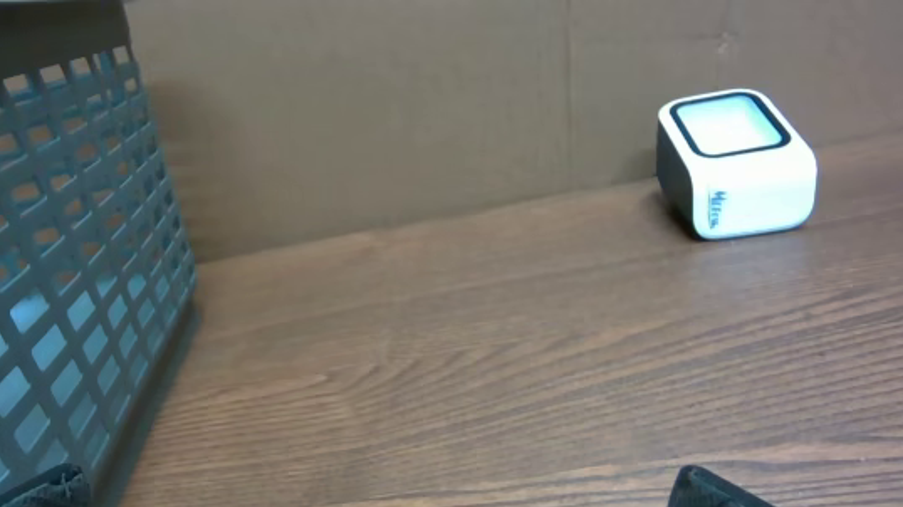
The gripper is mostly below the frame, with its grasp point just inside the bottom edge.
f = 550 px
**Project the fingertip-to-basket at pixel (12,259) vector onto the approach axis: how long is it? Roughly is fine.**
7 in.

**The basket right of the gripper?**
No.

